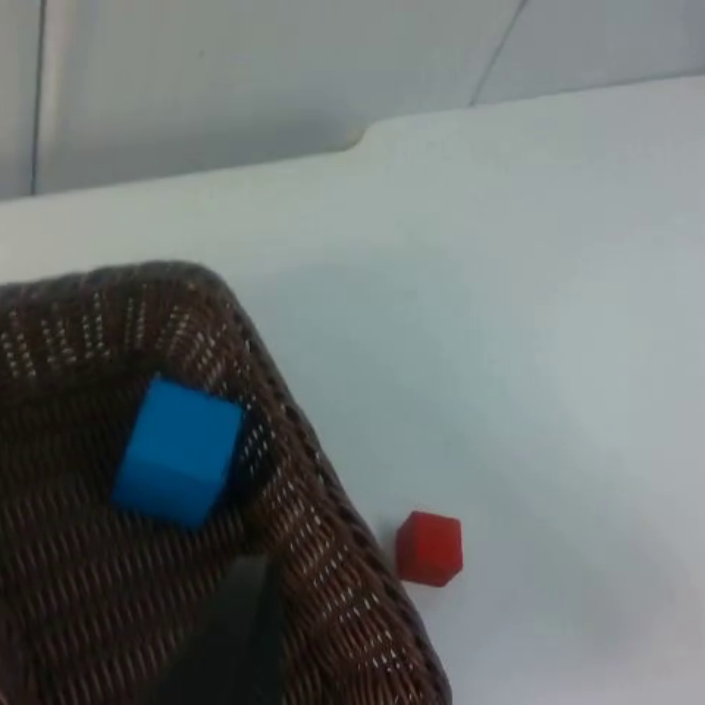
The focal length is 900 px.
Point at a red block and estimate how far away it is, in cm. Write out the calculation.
Pixel: (429, 545)
Endpoints: (428, 513), (428, 585)
Apparent span = 585 - 513 = 72 px
Real span: about 3.9 cm
Distance = focal length * real span / apparent span = 900 * 3.9 / 72 = 48.8 cm
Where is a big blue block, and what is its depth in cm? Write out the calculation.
Pixel: (178, 451)
Endpoints: (158, 518), (202, 390)
Apparent span = sqrt((202 - 158)^2 + (518 - 390)^2) = 135 px
Real span: about 6.9 cm
Distance = focal length * real span / apparent span = 900 * 6.9 / 135 = 46.0 cm
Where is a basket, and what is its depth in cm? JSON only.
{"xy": [6, 588], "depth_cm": 43.5}
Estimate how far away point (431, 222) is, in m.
0.710
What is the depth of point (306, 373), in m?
0.580
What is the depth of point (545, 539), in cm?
55.5
